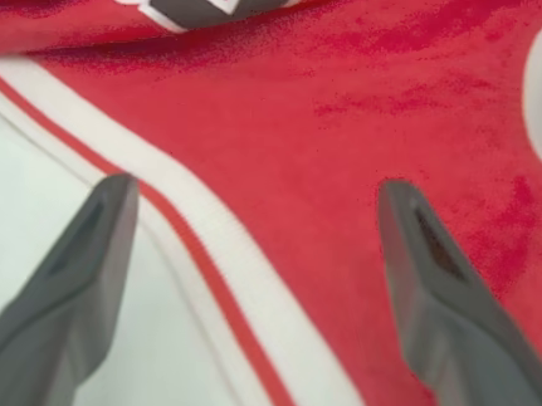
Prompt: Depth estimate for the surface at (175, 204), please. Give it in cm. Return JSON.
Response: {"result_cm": 12.8}

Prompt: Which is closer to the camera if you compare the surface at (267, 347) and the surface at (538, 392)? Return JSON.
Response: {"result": "surface at (538, 392)"}

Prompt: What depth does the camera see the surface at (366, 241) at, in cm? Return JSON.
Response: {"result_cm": 12.3}

